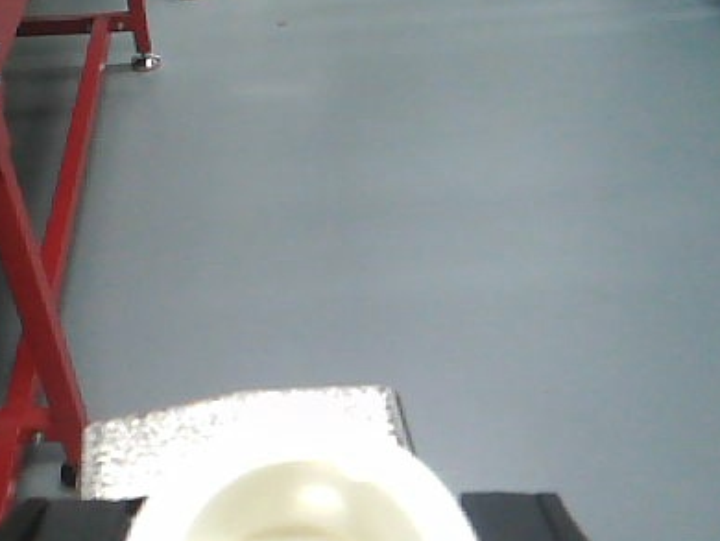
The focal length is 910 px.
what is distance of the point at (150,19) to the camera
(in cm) 284.9cm.
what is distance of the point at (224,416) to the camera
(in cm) 17.0cm.
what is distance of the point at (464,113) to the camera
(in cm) 221.6cm.
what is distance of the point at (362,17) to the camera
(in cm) 270.8cm.
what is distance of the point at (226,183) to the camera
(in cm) 210.8cm.
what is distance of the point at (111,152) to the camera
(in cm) 228.9cm.
